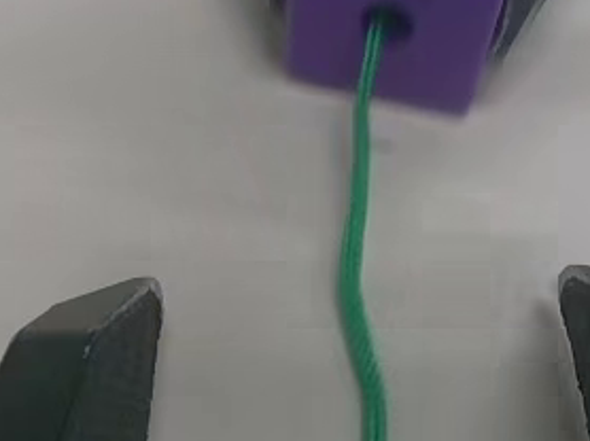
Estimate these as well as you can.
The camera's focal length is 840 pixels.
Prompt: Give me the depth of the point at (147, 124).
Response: Approximately 12.1 centimetres.

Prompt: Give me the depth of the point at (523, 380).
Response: Approximately 10.1 centimetres.

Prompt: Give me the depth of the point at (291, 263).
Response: Approximately 10.9 centimetres.

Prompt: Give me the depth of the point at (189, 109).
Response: Approximately 12.3 centimetres.

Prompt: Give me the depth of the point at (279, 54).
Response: Approximately 13.0 centimetres.

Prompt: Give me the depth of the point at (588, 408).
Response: Approximately 8.7 centimetres.

